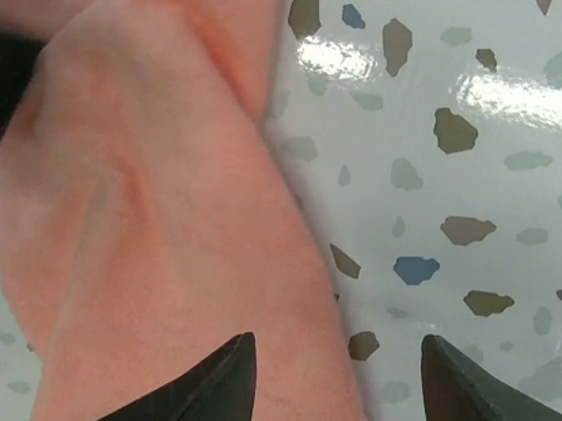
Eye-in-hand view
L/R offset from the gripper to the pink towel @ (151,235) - Left by 8.7 centimetres.
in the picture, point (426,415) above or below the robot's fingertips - Below.
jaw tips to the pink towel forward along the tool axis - 9.2 centimetres.
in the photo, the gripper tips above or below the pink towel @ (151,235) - Below.
